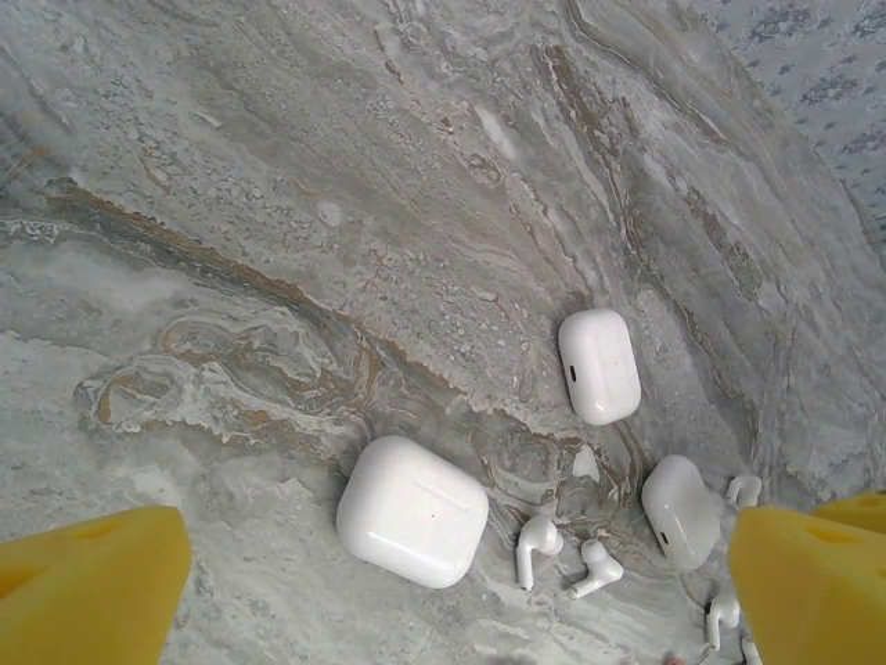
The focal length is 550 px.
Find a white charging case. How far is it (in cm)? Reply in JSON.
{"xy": [413, 511], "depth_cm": 19.4}
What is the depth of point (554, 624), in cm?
25.2
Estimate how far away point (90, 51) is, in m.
0.173
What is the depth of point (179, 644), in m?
0.161
